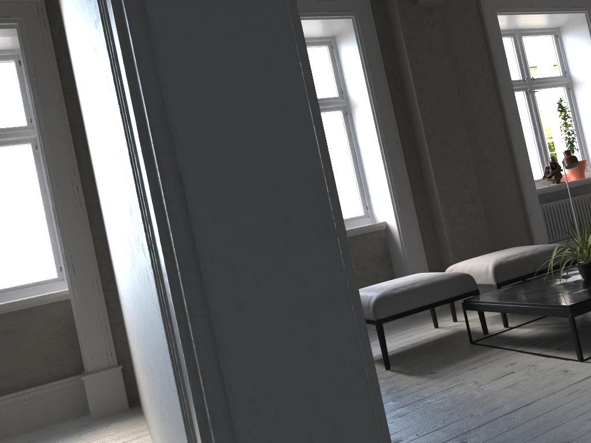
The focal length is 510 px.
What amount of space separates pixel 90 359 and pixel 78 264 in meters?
0.65

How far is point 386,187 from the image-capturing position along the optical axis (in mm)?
4628

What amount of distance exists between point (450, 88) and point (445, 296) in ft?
7.32

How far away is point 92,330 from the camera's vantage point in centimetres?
351

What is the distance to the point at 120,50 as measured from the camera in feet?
2.12

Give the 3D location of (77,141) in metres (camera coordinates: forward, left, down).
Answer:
(3.63, 1.71, -0.57)

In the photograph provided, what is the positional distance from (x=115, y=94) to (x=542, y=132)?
579 cm

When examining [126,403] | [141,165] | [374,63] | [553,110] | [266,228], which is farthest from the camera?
[553,110]

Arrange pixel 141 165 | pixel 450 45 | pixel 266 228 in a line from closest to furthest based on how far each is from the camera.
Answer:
pixel 266 228 < pixel 141 165 < pixel 450 45

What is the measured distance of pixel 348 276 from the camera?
64cm

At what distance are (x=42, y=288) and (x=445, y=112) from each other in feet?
12.0

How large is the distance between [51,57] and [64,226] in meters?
1.20

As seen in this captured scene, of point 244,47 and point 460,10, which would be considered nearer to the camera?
point 244,47

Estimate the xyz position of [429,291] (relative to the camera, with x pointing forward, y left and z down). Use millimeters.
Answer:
(3351, -735, 456)

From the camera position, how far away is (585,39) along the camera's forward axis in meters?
5.94

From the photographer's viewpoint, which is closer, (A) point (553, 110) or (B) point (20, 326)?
(B) point (20, 326)

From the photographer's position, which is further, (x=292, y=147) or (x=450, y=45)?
(x=450, y=45)

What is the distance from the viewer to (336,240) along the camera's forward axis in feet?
2.04

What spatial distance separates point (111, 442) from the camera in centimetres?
290

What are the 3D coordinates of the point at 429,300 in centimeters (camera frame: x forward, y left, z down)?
(334, -73, 52)

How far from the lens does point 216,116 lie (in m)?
0.58

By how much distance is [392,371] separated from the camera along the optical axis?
123 inches

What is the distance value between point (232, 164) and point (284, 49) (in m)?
0.16
